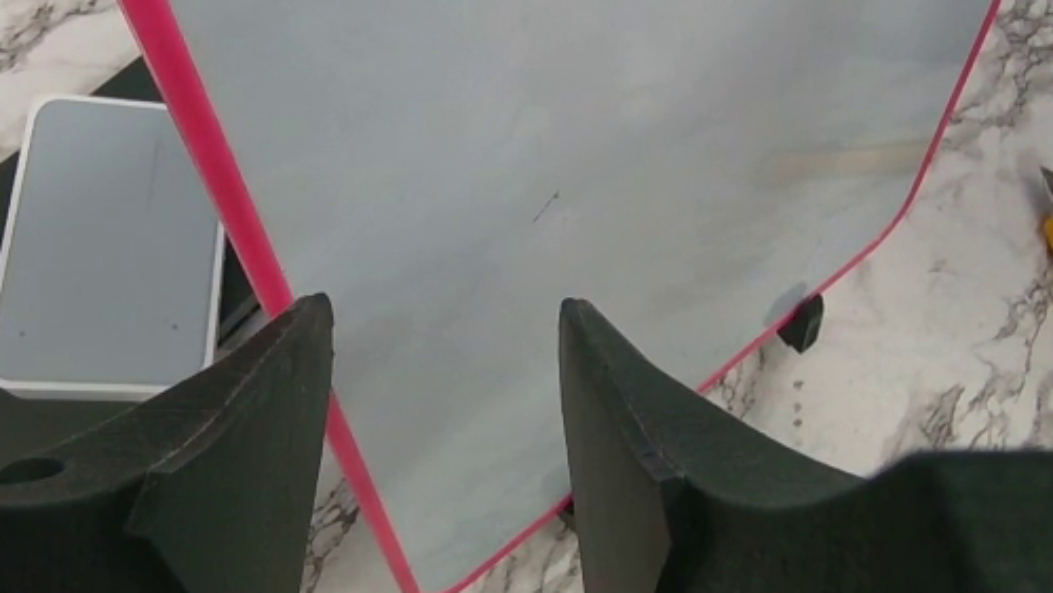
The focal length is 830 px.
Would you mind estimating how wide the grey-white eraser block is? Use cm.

6.9 centimetres.

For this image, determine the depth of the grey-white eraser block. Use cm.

27.6 centimetres.

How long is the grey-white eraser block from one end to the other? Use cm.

10.2 centimetres.

